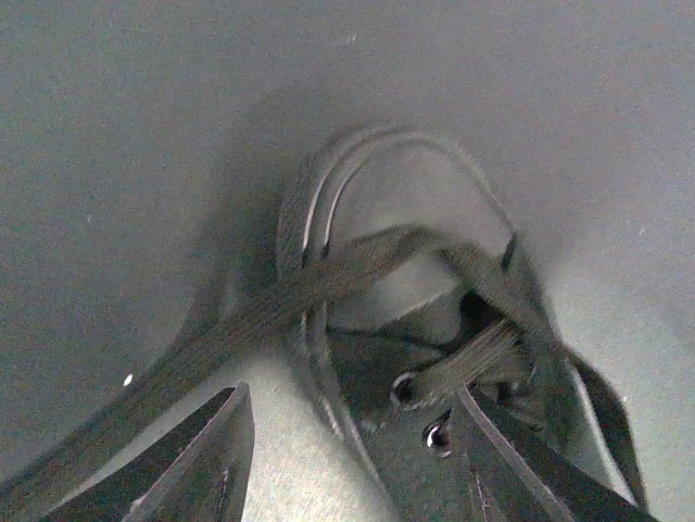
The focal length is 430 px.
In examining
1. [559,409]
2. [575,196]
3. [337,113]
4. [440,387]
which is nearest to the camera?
[440,387]

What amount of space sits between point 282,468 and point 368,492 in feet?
0.110

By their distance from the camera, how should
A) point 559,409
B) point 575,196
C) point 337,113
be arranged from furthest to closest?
point 575,196 > point 337,113 > point 559,409

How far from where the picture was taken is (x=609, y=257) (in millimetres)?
203

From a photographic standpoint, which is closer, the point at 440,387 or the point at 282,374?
the point at 440,387

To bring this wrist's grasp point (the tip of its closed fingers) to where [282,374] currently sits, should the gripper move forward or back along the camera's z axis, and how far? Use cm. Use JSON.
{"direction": "forward", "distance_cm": 4.6}

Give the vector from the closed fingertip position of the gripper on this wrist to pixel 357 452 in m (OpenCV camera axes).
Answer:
(0.002, 0.020, 0.024)

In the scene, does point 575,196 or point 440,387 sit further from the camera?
point 575,196

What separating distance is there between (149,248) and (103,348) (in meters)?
0.032

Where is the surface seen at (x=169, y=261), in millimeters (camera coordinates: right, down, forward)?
(-55, -1, 131)

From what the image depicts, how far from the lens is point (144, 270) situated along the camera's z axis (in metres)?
0.128

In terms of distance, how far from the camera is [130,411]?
0.124m

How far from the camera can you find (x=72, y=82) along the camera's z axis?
0.124 meters

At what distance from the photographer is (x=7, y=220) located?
11.6 centimetres

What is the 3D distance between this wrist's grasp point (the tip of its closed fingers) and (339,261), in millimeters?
35

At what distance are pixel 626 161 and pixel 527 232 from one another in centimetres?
7.7

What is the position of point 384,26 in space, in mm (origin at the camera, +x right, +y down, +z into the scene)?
(14, -92, 164)

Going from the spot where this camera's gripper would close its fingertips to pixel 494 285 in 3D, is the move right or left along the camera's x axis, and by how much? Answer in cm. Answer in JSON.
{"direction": "right", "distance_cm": 4.0}

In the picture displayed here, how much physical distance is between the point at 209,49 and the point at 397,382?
0.120m

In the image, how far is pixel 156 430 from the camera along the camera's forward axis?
0.127 metres

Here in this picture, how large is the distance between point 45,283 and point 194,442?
0.269ft

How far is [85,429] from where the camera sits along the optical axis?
12.0cm

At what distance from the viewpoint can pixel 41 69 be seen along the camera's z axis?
0.397ft

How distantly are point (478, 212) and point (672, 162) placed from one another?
17.7 centimetres

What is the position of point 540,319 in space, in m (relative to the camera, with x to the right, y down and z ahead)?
(0.058, 0.016, 0.128)

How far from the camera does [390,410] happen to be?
0.112 meters
